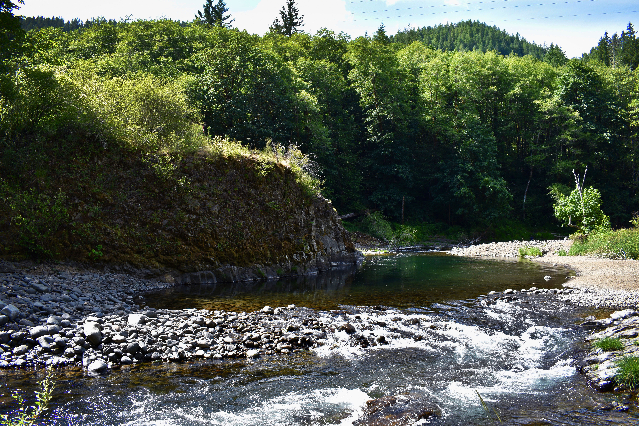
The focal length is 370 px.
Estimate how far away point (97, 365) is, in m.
6.719
